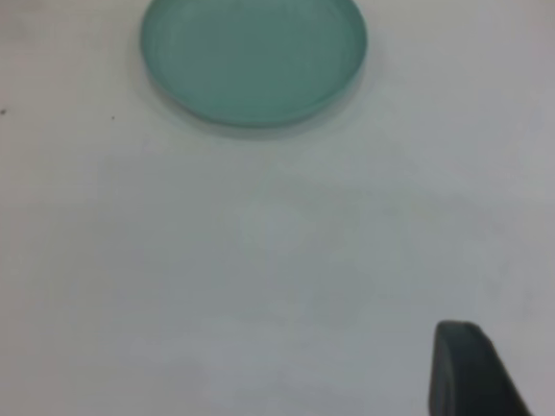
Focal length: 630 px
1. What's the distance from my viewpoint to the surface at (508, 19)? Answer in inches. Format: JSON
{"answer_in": 24.4}
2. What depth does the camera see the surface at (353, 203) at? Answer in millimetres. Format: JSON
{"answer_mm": 509}
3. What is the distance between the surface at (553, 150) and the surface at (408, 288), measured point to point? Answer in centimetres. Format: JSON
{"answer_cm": 18.6}
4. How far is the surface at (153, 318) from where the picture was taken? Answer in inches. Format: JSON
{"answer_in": 17.9}
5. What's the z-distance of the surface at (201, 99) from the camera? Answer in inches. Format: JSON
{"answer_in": 21.6}
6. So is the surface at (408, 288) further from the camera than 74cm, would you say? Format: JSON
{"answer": false}
